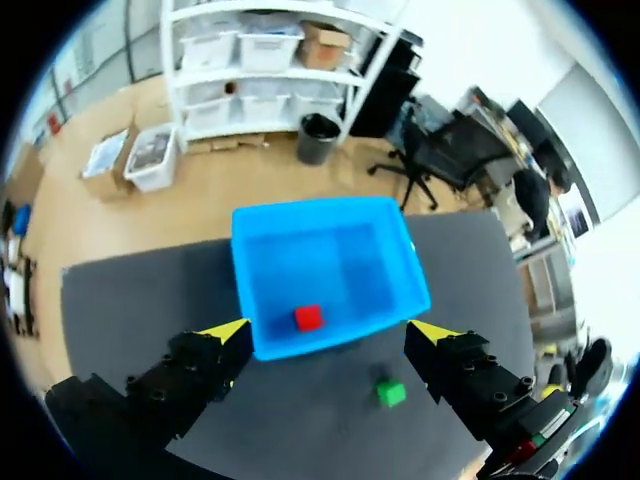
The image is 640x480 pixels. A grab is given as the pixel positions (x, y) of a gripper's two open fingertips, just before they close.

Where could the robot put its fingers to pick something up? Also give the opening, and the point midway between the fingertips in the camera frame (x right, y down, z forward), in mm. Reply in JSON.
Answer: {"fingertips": [[348, 308], [353, 354]], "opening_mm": 59, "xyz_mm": [27, 105, 241]}

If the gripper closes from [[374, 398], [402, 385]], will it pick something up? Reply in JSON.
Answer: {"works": true}

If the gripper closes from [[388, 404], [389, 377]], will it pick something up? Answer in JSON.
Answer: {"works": true}

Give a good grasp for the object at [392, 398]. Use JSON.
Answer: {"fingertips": [[372, 413], [403, 369]]}

